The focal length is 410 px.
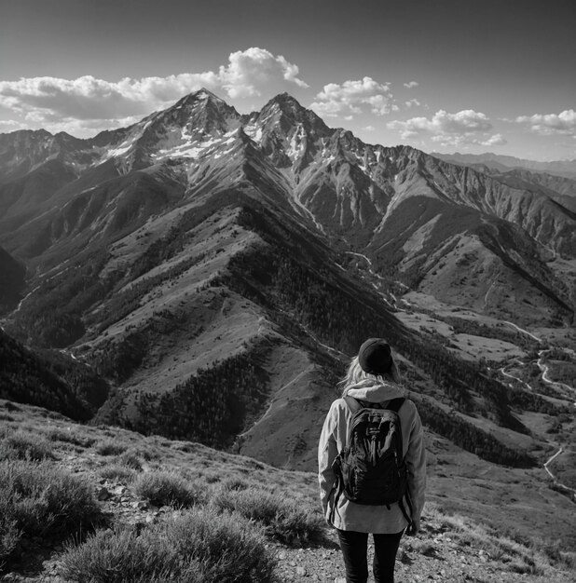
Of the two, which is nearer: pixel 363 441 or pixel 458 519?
pixel 363 441

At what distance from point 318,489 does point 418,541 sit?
16074mm

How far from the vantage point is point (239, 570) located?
8.70 m

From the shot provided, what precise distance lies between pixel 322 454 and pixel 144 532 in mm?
4926

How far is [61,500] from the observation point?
33.5 feet

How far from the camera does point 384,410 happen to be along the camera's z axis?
7.36 meters

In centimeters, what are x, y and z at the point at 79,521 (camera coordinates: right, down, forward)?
(-525, 579, 1034)

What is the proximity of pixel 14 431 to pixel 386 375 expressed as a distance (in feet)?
65.5

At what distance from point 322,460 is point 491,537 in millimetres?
17668

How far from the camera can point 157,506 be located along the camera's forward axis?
12953mm

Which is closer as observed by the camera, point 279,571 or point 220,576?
point 220,576

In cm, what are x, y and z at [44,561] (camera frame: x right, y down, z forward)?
(-514, 569, 865)

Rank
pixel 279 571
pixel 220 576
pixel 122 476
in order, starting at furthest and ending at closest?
pixel 122 476 → pixel 279 571 → pixel 220 576

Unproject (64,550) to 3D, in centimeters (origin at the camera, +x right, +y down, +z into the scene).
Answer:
(-489, 569, 899)

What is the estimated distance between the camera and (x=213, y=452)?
44.0 meters

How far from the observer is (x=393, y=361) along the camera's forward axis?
8.07 metres

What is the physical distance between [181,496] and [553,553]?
875 inches

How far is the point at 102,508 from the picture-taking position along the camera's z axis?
38.8 ft

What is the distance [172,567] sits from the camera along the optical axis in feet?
25.9

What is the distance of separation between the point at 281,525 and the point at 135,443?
22.7 m

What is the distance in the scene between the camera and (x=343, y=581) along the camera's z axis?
10781mm

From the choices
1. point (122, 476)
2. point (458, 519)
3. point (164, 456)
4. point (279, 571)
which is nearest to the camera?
point (279, 571)

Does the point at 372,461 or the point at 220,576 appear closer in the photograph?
the point at 372,461
